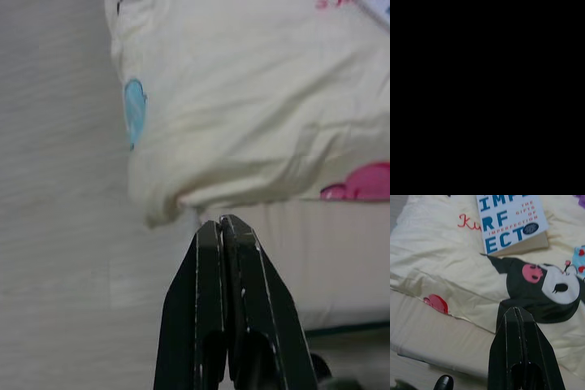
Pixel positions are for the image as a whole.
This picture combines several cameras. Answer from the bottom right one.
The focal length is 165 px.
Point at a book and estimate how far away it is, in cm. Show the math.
Location: (508, 221)
Edges: (480, 226), (545, 217)
Size in pixels = √((545 - 480)² + (226 - 217)²) = 66 px
Real size ≈ 14.5 cm
Distance = focal length × real size / size in pixels = 165 × 14.5 / 66 = 36.2 cm
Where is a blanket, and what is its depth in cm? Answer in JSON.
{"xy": [453, 272], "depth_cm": 30.0}
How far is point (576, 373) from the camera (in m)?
0.285
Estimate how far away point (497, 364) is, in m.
0.067
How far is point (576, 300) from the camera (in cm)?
27.4
